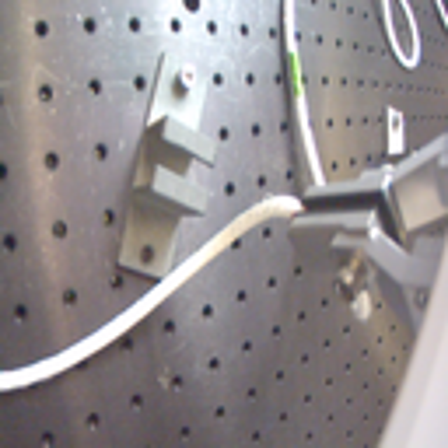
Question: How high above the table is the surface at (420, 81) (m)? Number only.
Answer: 0.000

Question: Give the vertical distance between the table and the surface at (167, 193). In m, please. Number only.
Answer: 0.028

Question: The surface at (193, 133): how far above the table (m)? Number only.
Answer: 0.027

